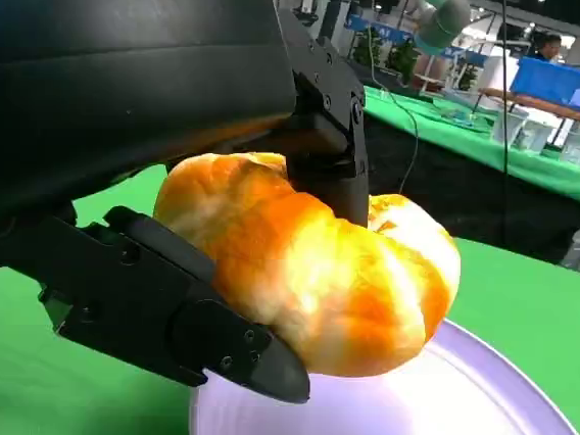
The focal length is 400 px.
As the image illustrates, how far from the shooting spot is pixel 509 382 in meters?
0.232

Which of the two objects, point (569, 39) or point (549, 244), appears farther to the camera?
point (569, 39)

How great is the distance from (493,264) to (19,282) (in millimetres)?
445

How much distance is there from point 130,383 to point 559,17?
628.1cm

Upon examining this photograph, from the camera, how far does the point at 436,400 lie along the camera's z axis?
223 millimetres

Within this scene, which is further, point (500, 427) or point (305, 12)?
point (305, 12)

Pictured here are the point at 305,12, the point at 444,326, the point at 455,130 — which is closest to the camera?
the point at 444,326

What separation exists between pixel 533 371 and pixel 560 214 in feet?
2.092

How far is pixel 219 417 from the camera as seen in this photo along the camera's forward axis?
17.5 centimetres

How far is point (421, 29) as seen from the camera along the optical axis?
4.602 feet

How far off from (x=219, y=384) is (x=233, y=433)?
23 millimetres

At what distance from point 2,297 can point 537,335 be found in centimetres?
39.0

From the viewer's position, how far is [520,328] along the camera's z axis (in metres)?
0.332

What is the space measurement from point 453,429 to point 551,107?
0.863m

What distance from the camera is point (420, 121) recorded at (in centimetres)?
79.1

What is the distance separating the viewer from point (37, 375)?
7.54 inches

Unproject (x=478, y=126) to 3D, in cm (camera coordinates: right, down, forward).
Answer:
(44.3, -21.6, 93.4)

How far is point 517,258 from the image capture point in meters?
0.484

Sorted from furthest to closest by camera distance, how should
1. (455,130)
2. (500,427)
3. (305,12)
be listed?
1. (305,12)
2. (455,130)
3. (500,427)

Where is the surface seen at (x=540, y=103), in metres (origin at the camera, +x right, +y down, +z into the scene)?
(0.540, -0.247, 0.849)

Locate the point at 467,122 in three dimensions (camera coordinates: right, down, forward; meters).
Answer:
(0.415, -0.225, 0.931)

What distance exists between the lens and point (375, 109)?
2.617 feet

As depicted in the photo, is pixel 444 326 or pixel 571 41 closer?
pixel 444 326
